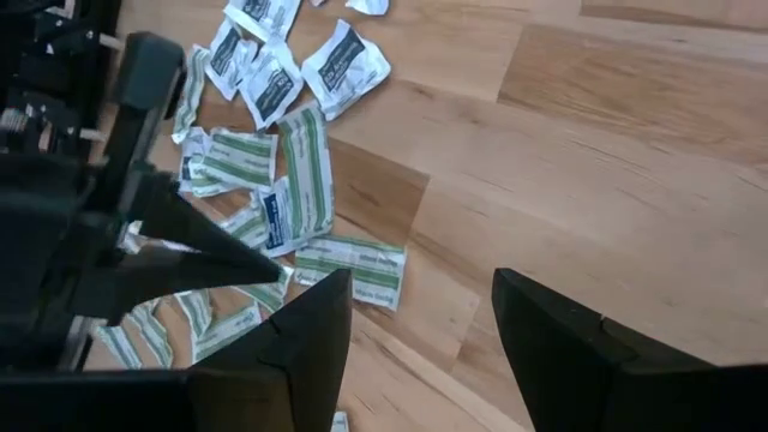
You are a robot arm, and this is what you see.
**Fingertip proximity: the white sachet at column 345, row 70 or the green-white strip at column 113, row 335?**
white sachet

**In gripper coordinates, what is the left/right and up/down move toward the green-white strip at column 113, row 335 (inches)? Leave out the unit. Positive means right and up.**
(-11.7, -7.8)

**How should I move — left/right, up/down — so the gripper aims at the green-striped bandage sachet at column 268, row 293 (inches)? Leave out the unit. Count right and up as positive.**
(-3.7, -3.4)

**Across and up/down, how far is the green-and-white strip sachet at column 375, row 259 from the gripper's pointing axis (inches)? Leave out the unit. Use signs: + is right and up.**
(-0.8, -1.7)

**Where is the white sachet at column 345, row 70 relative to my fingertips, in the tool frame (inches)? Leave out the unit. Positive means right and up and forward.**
(-1.5, 2.2, 6.1)

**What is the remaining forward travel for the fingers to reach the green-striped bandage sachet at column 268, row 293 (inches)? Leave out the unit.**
5.3

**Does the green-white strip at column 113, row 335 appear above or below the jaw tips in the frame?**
below

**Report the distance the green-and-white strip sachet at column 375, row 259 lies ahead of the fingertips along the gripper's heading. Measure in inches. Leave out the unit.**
4.0

